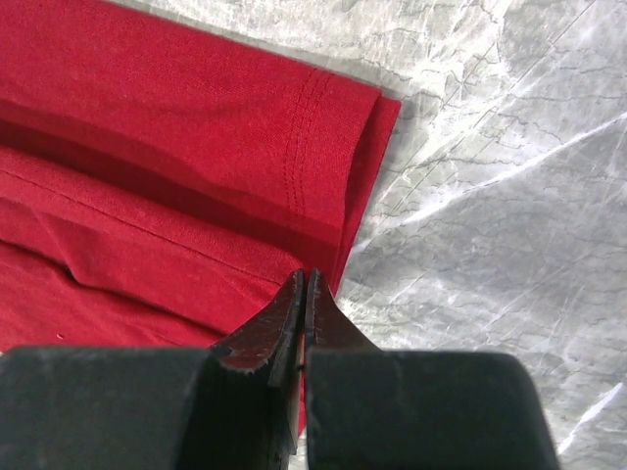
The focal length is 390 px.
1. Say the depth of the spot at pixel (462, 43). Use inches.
roughly 4.9 in
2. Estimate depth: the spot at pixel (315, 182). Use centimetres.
roughly 14.6 cm
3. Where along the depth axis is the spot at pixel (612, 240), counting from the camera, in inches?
roughly 5.7 in
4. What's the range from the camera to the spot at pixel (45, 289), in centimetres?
roughly 21.9 cm
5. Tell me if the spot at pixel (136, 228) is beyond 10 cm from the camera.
yep
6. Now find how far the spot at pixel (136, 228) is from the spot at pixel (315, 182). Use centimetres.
roughly 8.3 cm
